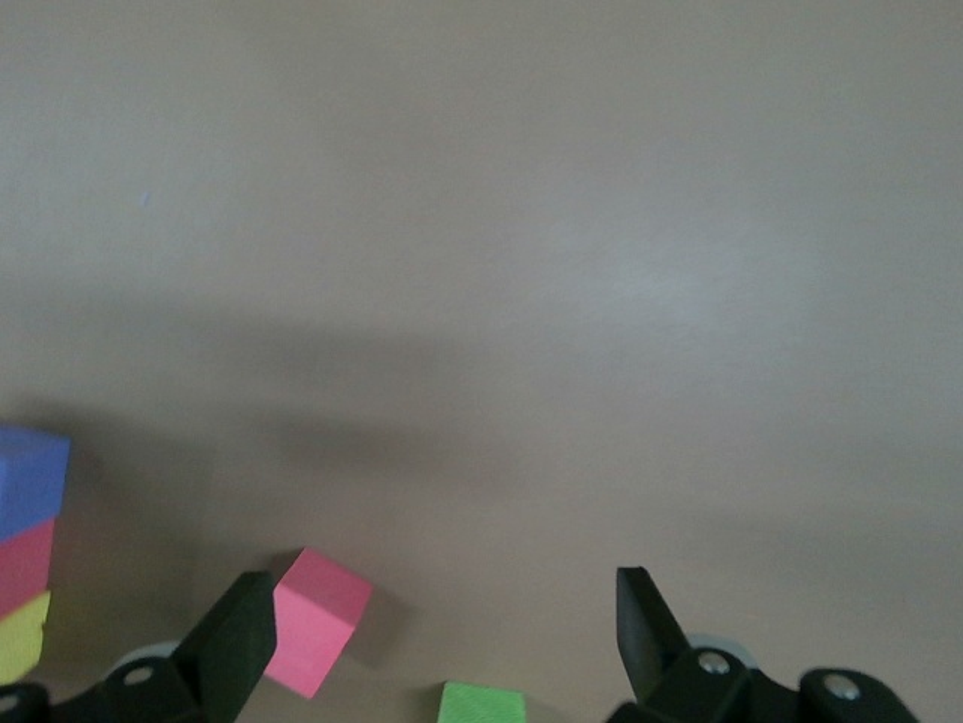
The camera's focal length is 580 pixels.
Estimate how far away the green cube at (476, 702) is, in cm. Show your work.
Actual size ≈ 6.4 cm
Edges: (441, 702), (524, 702)
Apparent size = 524 - 441 = 83 px
Depth = focal length × actual size / apparent size = 580 × 6.4 / 83 = 44.7 cm
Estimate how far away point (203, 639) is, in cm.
11.4
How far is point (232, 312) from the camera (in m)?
0.418
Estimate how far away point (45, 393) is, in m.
0.425
